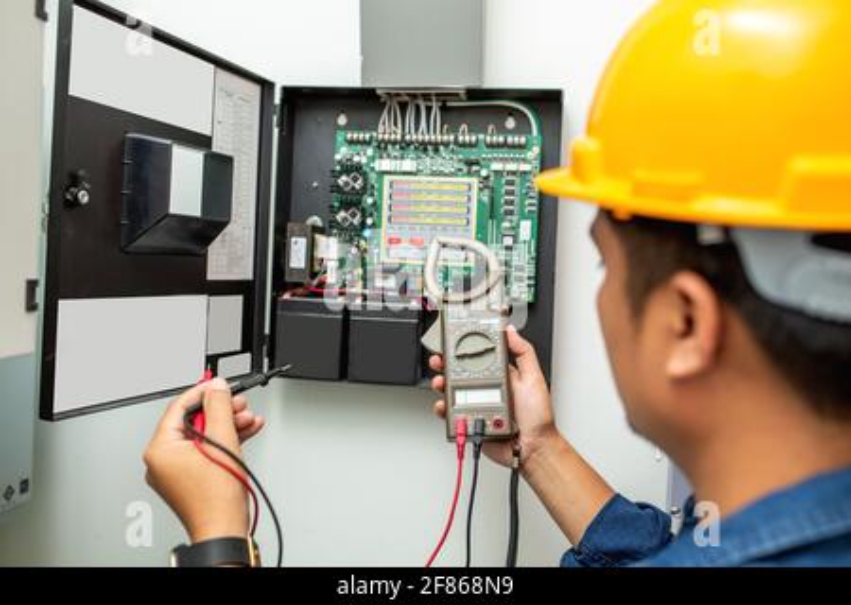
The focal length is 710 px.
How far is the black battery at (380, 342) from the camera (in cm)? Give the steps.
Opposite edges: (385, 307), (385, 384)
Actual size ≈ 14.2 cm
Size in pixels = 384 − 307 = 77 px
Distance = focal length × actual size ÷ size in pixels = 710 × 14.2 ÷ 77 = 130.9 cm
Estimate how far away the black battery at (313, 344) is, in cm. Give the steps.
Opposite edges: (307, 297), (307, 379)
Actual size ≈ 15.2 cm
Size in pixels = 379 − 297 = 82 px
Distance = focal length × actual size ÷ size in pixels = 710 × 15.2 ÷ 82 = 131.6 cm
